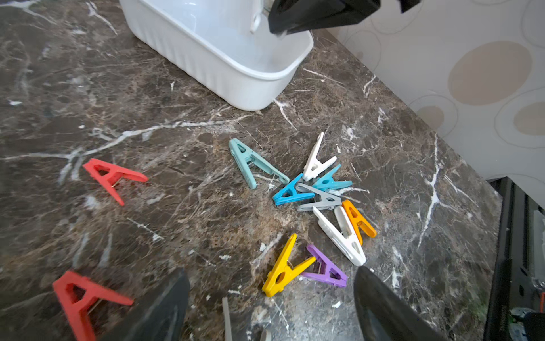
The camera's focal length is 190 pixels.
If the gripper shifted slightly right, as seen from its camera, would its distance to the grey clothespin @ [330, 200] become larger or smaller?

smaller

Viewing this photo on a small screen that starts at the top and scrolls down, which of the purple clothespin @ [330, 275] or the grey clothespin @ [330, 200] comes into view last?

the purple clothespin

